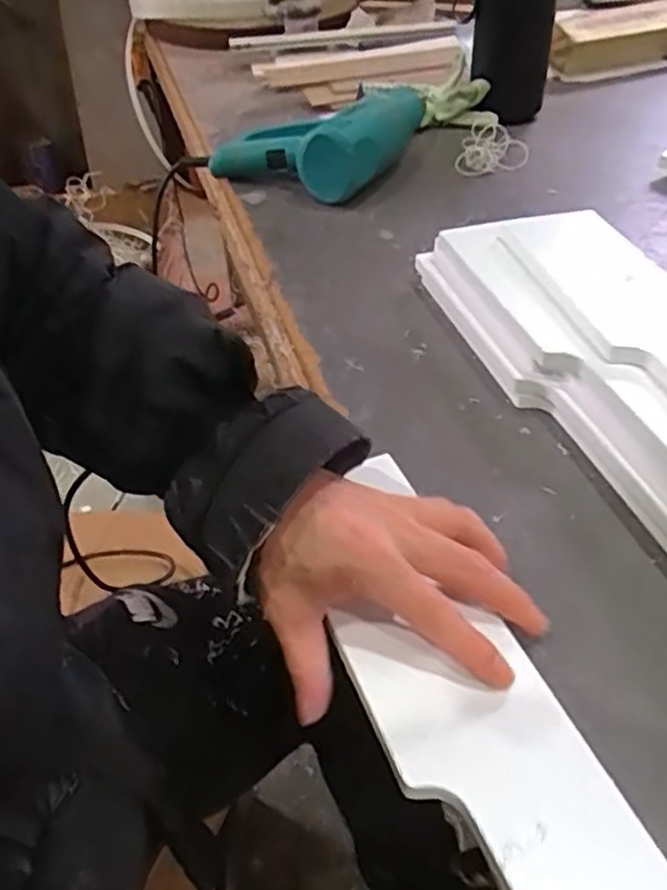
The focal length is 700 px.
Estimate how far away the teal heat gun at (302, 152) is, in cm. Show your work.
Edges: (212, 174), (425, 105)
Real span ≈ 25.6 cm
Span in the image = √((425 - 212)² + (174 - 105)²) = 224 px
Depth = focal length · real span / span in the image = 700 · 25.6 / 224 = 80.0 cm
